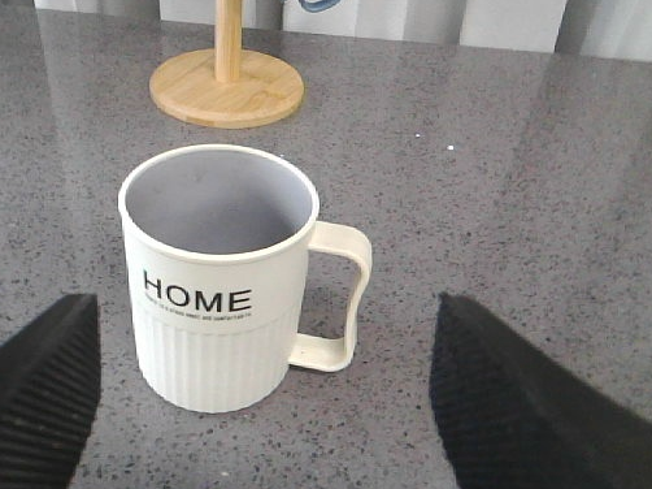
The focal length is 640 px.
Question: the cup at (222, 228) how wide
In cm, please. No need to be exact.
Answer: Roughly 10cm.

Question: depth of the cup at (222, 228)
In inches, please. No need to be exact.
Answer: That's 13in.

